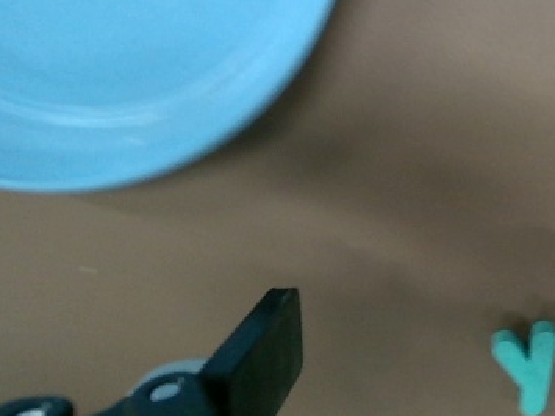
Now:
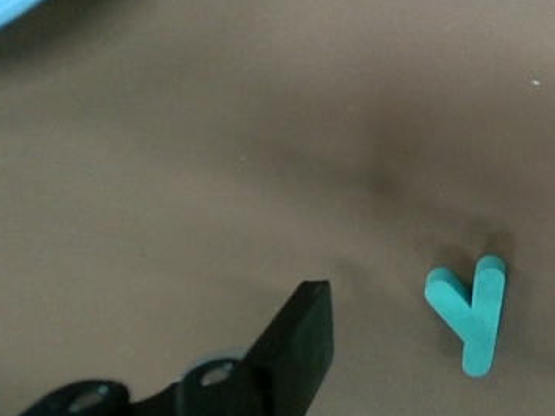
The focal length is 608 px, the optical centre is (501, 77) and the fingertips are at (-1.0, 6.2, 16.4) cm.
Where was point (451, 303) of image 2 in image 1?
[513, 358]
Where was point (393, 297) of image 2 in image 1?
[465, 354]
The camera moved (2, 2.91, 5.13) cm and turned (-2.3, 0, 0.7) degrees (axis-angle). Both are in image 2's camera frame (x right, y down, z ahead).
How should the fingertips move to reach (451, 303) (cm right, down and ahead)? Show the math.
Match in image 1: (513, 358)
Lens distortion: small
With the camera's turn undone = (513, 358) rotated by (2.3, 0, -0.7) degrees = (516, 329)
Shift in x = 516 - 451 = 65 px
Pixels from centre = 516 - 501 = 15 px
Depth = (focal length × move right - pixels from centre × move ahead) / shift = (608 × 2 - 15 × 5.13) / 65 = (1216 - 76.95) / 65 = 1139.05 / 65 = 17.5 cm
Right of the camera = (x - centre x) × depth / focal length = (451 - 501) × 17.5 / 608 = -1.4 cm
Down from the camera = (y - centre y) × depth / focal length = (303 - 77) × 17.5 / 608 = 6.5 cm
Offset = (right, down, depth) - fingertips = (-1.4, 6.5, 17.5) - (-1.0, 6.2, 16.4) = (-0.4, 0.3, 1.1) cm
Is that point where the fingertips would close? maybe
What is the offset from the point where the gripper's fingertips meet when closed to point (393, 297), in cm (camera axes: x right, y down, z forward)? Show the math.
Match in image 1: (465, 354)
Lens distortion: small
With the camera's turn undone = (465, 354) rotated by (2.3, 0, -0.7) degrees = (469, 325)
Shift in x = 469 - 393 = 76 px
Pixels from centre = 469 - 501 = -32 px
Depth = (focal length × move right - pixels from centre × move ahead) / shift = (608 × 2 - (-32) × 5.13) / 76 = (1216 - (-164.16)) / 76 = 1380.16 / 76 = 18.2 cm
Right of the camera = (x - centre x) × depth / focal length = (393 - 501) × 18.2 / 608 = -3.2 cm
Down from the camera = (y - centre y) × depth / focal length = (297 - 77) × 18.2 / 608 = 6.6 cm
Offset = (right, down, depth) - fingertips = (-3.2, 6.6, 18.2) - (-1.0, 6.2, 16.4) = (-2.2, 0.4, 1.8) cm
Is that point where the fingertips would close? no
